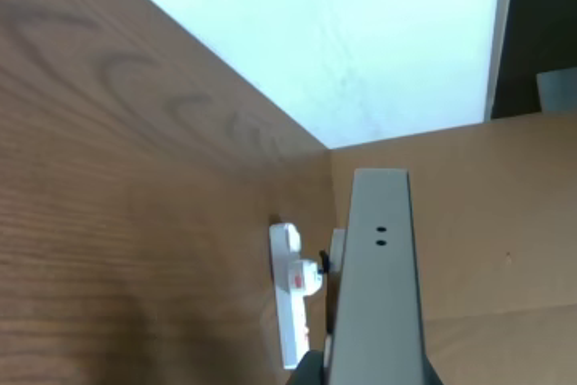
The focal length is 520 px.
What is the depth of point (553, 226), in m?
1.082
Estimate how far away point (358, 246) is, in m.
0.103
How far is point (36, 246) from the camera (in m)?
0.336
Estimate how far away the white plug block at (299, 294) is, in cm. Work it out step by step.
Physical span ~ 5.7 cm
Endpoints: (277, 297), (315, 293)
Span in the image = sqrt((315 - 277)**2 + (297 - 293)**2) = 38 px
Depth = focal length * physical span / span in the image = 520 * 5.7 / 38 = 78.0 cm
